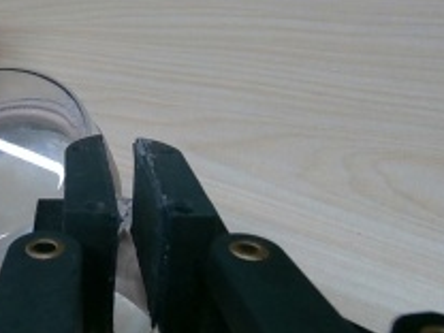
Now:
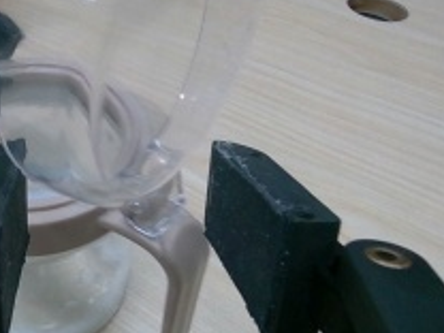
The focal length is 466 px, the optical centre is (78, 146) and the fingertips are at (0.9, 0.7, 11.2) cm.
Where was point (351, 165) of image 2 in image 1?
[392, 105]
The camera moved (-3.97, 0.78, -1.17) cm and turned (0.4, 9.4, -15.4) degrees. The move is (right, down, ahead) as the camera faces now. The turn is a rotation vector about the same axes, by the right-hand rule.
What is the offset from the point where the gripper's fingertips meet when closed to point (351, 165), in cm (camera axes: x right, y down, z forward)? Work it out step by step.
Match in image 1: (392, 105)
Lens distortion: small
With the camera's turn undone = (392, 105) rotated by (-0.4, -9.4, 15.4) degrees = (291, 179)
Shift in x = 291 - 351 = -60 px
Pixels from centre = 291 - 78 = 213 px
Depth = (focal length * move right - pixels from centre * move ahead) / shift = (466 * (-3.97) - 213 * (-1.17)) / (-60) = (-1850.02 - (-249.21)) / (-60) = -1600.81 / (-60) = 26.7 cm
Right of the camera: about 15.8 cm
Down from the camera: about 1.1 cm
From the fingertips = (right, down, depth) - fingertips = (15.8, 1.1, 26.7) - (0.9, 0.7, 11.2) = (14.9, 0.4, 15.5) cm
Is that point where the fingertips would close? no
